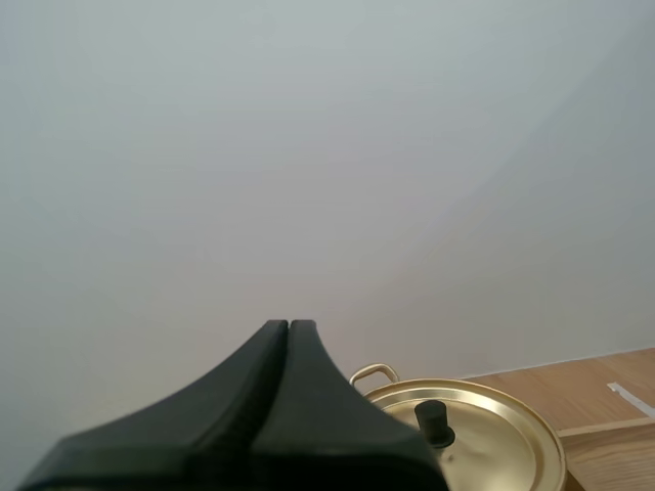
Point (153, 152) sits 44 centimeters from the camera.
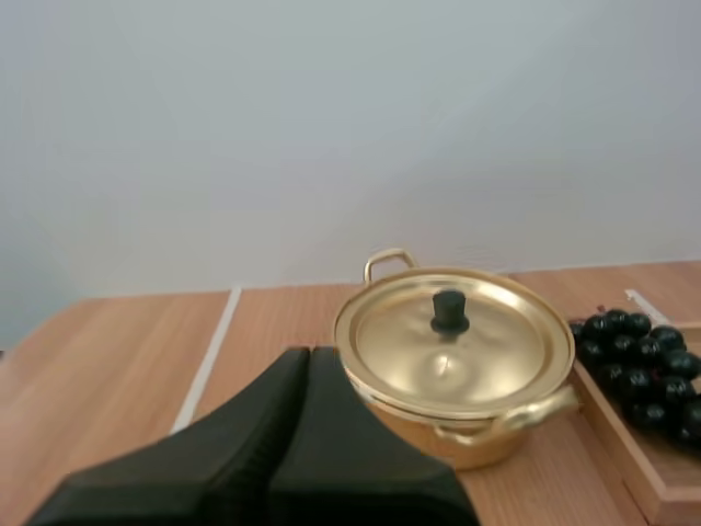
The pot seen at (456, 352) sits 29 centimeters from the camera.
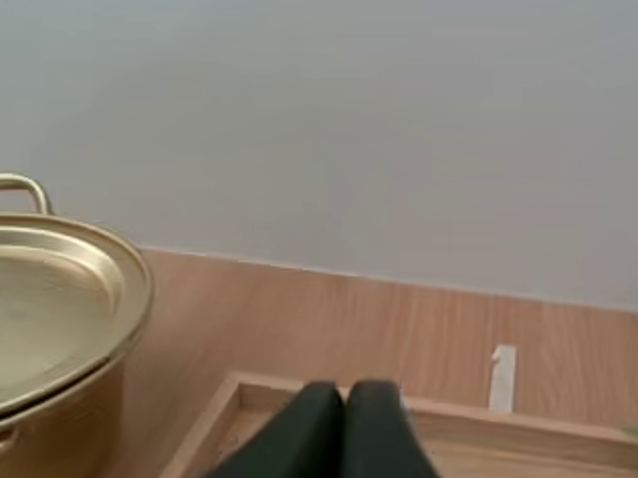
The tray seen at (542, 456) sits 35 centimeters from the camera.
